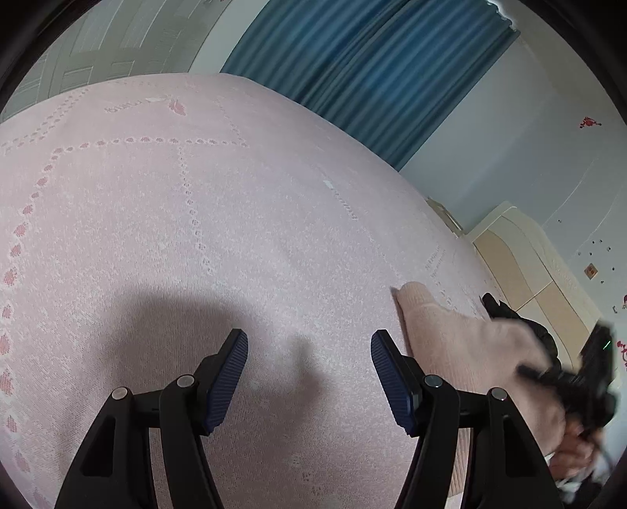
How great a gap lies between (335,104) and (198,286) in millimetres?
2067

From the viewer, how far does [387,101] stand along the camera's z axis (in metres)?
1.611

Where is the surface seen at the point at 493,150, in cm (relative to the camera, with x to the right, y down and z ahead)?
(186.8, -123.5, 168.7)

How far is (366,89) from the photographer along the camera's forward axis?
156.4cm

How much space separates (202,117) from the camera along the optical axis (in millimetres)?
391

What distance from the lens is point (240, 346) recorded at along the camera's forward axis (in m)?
0.108

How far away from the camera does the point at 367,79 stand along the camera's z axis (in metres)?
1.496

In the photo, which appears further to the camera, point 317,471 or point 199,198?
point 199,198

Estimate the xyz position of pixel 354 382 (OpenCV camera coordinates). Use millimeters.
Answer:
(40, 99, 198)

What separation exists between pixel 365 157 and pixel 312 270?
3.421 ft

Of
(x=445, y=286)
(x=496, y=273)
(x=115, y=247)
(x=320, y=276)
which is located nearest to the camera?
(x=115, y=247)

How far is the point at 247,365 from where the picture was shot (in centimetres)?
15.8

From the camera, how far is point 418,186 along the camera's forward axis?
212.0 cm

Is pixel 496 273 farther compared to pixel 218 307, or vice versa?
pixel 496 273

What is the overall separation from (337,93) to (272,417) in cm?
216.4

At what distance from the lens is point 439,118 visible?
162.4cm

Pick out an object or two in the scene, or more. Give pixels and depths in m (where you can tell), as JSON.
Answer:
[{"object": "cream headboard", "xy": [525, 266]}, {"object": "sweater", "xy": [463, 352]}, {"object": "bedspread", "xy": [196, 235], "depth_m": 0.207}]

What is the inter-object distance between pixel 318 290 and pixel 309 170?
1.090 ft
